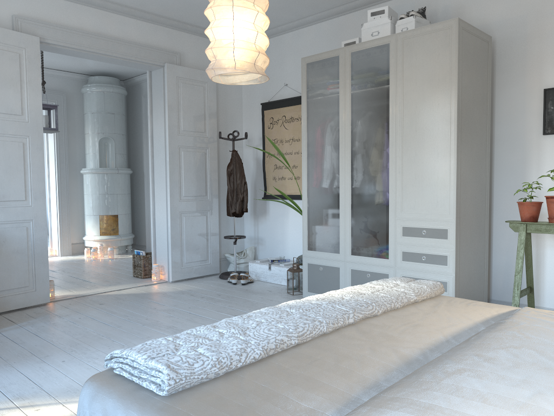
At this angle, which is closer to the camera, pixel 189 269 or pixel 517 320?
pixel 517 320

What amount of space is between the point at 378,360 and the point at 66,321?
10.3ft

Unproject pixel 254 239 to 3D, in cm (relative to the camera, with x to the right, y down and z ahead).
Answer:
(-28, 28, 593)

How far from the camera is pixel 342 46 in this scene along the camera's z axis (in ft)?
13.7

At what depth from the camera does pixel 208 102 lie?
548cm

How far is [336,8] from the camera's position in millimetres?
4787

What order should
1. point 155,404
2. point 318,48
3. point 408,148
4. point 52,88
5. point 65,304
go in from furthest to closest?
point 52,88, point 318,48, point 65,304, point 408,148, point 155,404

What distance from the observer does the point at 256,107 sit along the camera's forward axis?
578 centimetres

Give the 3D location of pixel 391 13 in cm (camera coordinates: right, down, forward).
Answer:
(94, -167, 394)

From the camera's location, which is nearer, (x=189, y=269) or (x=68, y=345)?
(x=68, y=345)

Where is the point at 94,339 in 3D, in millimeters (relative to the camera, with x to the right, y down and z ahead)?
(-1250, 841, 3295)

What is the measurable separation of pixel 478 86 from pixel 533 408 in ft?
10.4

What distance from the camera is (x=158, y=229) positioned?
535cm

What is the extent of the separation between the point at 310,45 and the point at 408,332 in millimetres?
4229

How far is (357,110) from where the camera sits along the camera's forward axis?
7.07m

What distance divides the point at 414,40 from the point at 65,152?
574 cm

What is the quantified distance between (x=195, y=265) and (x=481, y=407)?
469cm

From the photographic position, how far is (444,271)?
3453 mm

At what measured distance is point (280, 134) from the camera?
548cm

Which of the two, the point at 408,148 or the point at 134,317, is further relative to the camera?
the point at 134,317

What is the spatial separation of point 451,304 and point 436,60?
6.90ft

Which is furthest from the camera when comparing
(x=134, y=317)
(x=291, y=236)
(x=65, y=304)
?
(x=291, y=236)

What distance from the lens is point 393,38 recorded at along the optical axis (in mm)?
3638
